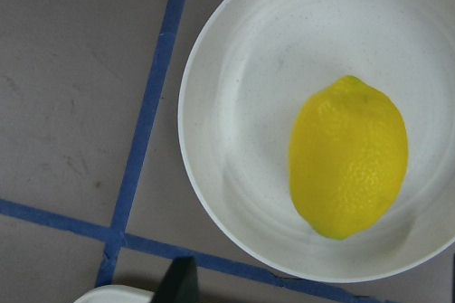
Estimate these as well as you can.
1. Left or right: which direction should I push the smooth bright yellow oval lemon to widen its gap from the photo's centre line?
a. left
b. right
b
2. To slide the smooth bright yellow oval lemon to the horizontal centre of the photo, which way should it move, left or right?
a. left
b. right
a
